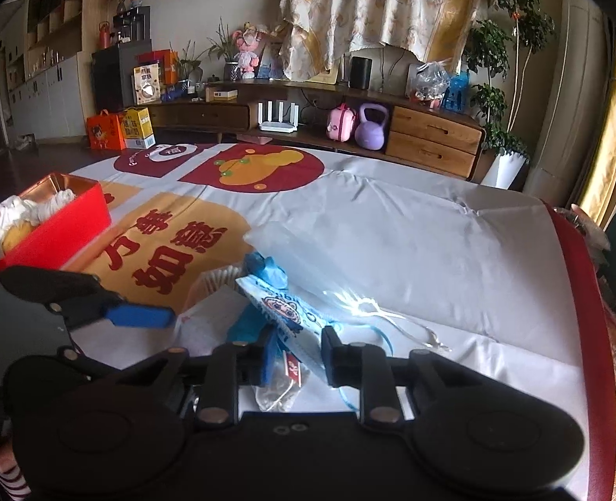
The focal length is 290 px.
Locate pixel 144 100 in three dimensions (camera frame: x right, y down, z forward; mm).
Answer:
(-1240, -1169, 1773)

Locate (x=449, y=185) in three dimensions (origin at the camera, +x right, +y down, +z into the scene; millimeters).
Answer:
(272, -127, 506)

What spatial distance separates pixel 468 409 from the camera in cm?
5.1

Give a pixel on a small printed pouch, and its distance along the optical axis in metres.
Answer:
(283,309), 0.138 metres

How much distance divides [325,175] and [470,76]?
154.2 cm

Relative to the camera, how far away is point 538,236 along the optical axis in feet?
1.08

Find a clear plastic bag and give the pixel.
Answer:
(307,254)

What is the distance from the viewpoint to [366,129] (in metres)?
1.50

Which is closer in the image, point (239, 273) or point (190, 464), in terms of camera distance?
point (190, 464)

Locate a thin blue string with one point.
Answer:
(369, 340)

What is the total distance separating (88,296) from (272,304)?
0.389 feet

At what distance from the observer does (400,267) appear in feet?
1.02

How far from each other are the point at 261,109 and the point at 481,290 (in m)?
1.76

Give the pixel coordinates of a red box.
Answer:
(60, 235)

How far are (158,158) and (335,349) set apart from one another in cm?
56.2

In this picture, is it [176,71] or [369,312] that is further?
[176,71]

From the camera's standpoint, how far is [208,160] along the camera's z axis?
19.87 inches

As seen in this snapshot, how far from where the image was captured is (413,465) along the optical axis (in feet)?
0.13

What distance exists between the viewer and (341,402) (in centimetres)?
18.8

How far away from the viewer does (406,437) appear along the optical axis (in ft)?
0.16

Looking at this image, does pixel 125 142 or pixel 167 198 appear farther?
pixel 125 142
